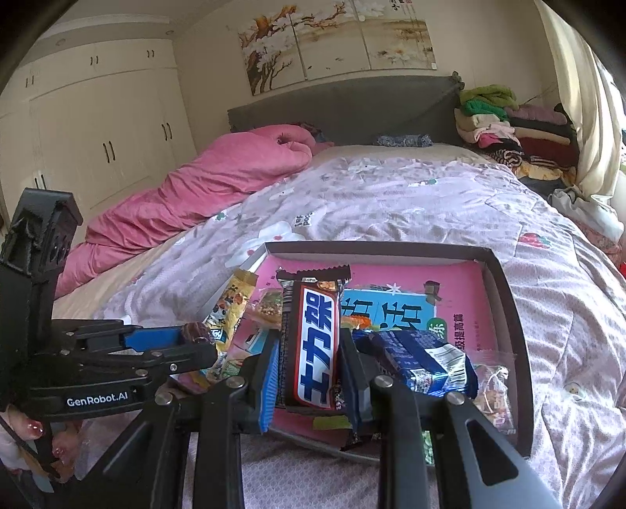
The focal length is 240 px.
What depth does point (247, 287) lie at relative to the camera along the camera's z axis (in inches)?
8.07

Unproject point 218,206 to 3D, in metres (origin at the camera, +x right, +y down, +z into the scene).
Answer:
(-0.281, -0.205, 0.682)

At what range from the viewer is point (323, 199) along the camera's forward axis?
535 millimetres

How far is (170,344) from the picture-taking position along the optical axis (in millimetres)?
166

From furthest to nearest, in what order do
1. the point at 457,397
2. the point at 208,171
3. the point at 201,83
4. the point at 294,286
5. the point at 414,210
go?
1. the point at 201,83
2. the point at 208,171
3. the point at 414,210
4. the point at 294,286
5. the point at 457,397

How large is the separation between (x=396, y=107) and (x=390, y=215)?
65.27 inches

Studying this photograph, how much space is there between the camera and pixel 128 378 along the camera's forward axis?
0.080 meters

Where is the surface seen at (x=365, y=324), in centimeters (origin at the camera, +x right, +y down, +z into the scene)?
(4.6, 4.2, 19.4)

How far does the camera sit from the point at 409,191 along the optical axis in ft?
1.739

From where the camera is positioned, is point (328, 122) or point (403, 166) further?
point (328, 122)

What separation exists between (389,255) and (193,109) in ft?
9.935

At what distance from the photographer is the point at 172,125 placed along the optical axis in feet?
6.606

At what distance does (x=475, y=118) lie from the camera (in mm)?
1018

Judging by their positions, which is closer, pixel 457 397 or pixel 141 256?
pixel 457 397

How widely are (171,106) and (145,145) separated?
25.23 inches

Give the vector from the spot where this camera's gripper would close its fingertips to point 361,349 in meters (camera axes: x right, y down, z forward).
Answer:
(0.030, 0.010, 0.011)

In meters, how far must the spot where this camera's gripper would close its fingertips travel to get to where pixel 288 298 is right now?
0.030

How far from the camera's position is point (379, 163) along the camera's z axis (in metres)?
0.773

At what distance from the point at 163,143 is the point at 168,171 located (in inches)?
13.27

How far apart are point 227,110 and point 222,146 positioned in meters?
1.990

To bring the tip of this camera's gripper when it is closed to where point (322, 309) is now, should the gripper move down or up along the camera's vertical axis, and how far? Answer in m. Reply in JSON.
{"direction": "up", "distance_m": 0.020}

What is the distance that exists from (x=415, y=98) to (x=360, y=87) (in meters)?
0.449

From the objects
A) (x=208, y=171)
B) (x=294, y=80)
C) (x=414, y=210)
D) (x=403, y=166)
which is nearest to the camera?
(x=414, y=210)

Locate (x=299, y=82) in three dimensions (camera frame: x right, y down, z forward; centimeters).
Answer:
(-9.8, -177.1, 171.1)

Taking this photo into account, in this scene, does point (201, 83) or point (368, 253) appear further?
point (201, 83)

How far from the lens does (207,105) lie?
6.694ft

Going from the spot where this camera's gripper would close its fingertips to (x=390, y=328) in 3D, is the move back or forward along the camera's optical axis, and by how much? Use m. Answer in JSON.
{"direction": "forward", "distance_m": 0.076}
